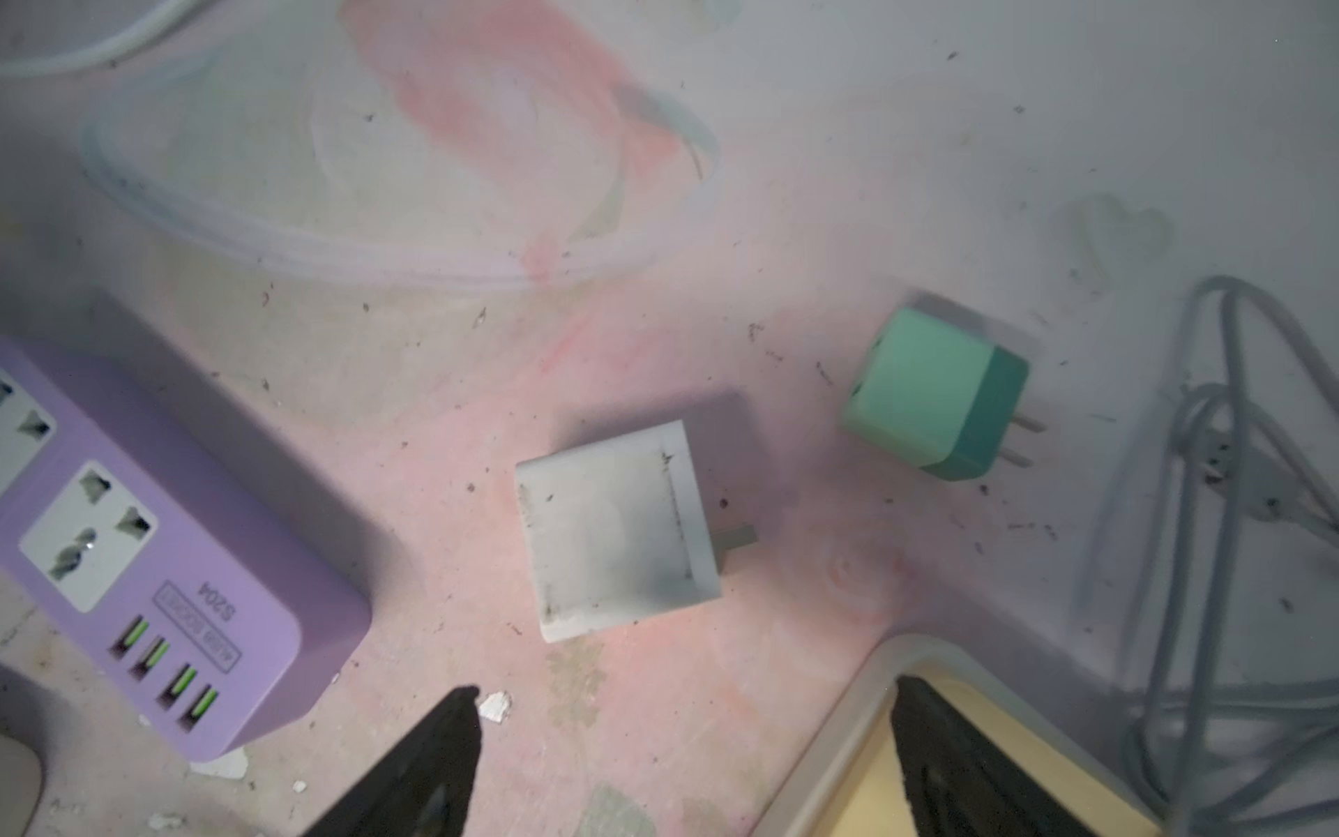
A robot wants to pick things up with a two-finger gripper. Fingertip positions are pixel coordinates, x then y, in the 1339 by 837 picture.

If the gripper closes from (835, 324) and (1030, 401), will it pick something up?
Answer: Yes

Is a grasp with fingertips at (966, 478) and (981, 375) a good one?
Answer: No

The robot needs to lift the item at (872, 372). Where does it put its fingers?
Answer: [[829, 359], [1006, 447]]

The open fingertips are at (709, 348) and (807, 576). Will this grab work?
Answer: No

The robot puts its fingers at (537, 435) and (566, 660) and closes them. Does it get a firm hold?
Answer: Yes

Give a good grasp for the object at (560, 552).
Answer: [[515, 554], [730, 499]]

